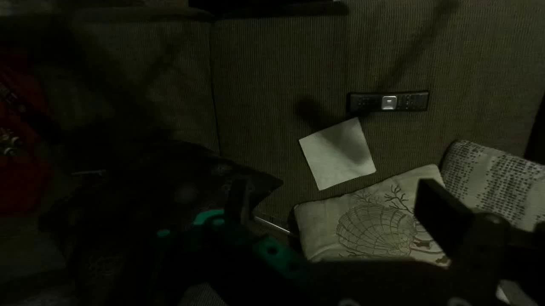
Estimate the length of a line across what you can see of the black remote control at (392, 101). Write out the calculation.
Actual span ≈ 19.0 cm
Edges: (347, 103), (427, 101)
Apparent span = √((427 - 347)² + (103 - 101)²) = 80 px
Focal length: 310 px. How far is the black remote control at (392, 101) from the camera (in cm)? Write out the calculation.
Distance from the camera = focal length × actual span / apparent span = 310 × 19.0 / 80 = 73.6 cm
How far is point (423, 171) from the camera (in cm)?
81.6
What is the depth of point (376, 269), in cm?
9.4
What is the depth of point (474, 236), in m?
0.10
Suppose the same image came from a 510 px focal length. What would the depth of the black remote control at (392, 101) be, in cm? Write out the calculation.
Distance from the camera = focal length × actual span / apparent span = 510 × 19.0 / 80 = 121.1 cm
